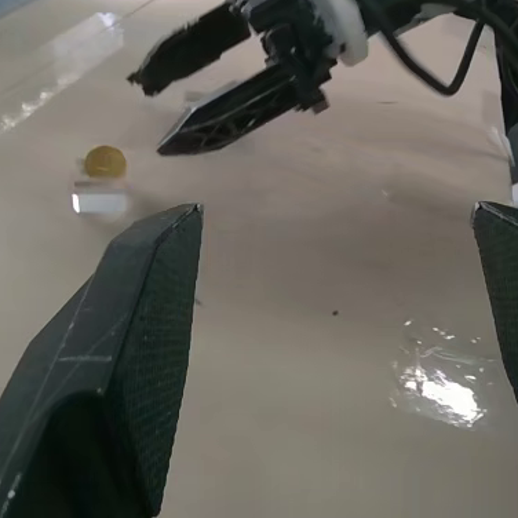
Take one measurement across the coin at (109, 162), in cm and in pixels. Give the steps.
Actual span ≈ 2.2 cm
Endpoints: (84, 162), (126, 162)
Apparent span = 126 - 84 = 42 px
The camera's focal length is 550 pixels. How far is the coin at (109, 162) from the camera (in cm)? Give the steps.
Distance = focal length · actual span / apparent span = 550 · 2.2 / 42 = 28.8 cm
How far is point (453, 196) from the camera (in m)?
0.363
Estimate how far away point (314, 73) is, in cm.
26.2
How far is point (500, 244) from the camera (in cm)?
9.3
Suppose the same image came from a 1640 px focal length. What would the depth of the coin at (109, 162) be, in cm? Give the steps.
Distance = focal length · actual span / apparent span = 1640 · 2.2 / 42 = 85.9 cm
